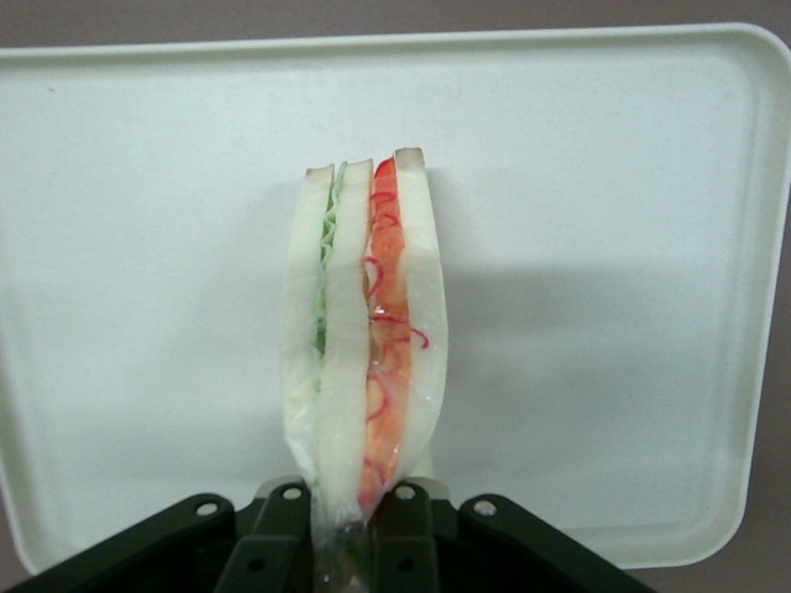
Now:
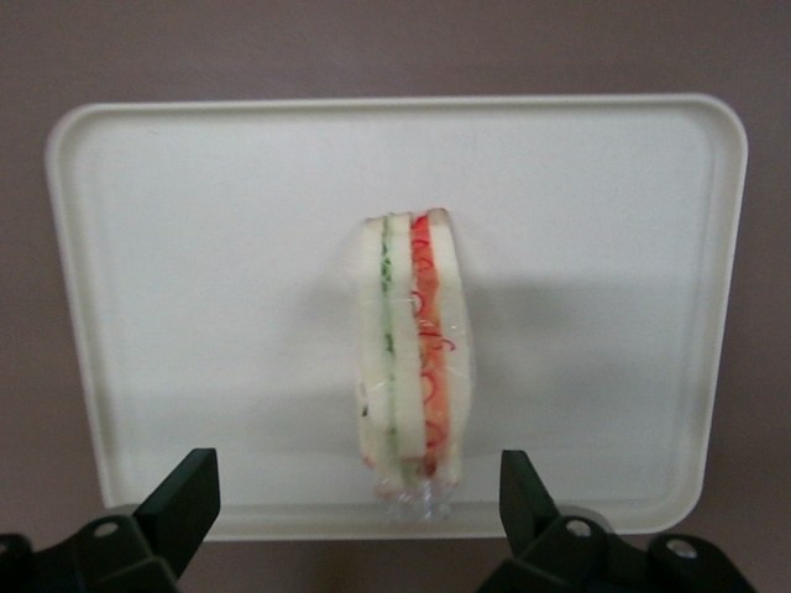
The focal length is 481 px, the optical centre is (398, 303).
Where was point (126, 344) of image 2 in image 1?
[36, 357]
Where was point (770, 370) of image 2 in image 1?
out of view
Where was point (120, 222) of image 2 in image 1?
[16, 206]
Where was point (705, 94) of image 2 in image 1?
[748, 23]
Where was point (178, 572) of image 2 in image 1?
on the gripper
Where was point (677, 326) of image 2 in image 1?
[712, 317]
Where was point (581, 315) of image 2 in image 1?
[595, 306]
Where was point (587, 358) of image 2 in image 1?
[603, 359]
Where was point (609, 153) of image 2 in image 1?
[627, 103]
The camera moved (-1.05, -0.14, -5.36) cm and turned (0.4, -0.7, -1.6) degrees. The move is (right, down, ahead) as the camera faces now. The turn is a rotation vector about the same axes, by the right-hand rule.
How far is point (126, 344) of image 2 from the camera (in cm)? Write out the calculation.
Same point in image 1: (36, 357)
Lens distortion: small
With the camera's turn undone = (36, 357) rotated by (-0.4, 0.7, 1.6) degrees = (43, 350)
Disparity in x = 43 - 126 = -83 px
Pixels from centre = 43 - 398 = -355 px
Depth = (focal length × move right - pixels from centre × move ahead) / disparity = (481 × (-1.05) - (-355) × (-5.36)) / (-83) = (-505.05 - 1902.8) / (-83) = -2407.85 / (-83) = 29.0 cm
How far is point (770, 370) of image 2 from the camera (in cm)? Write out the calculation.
Same point in image 1: out of view, so can't triangulate
Depth ≈ 29.2 cm
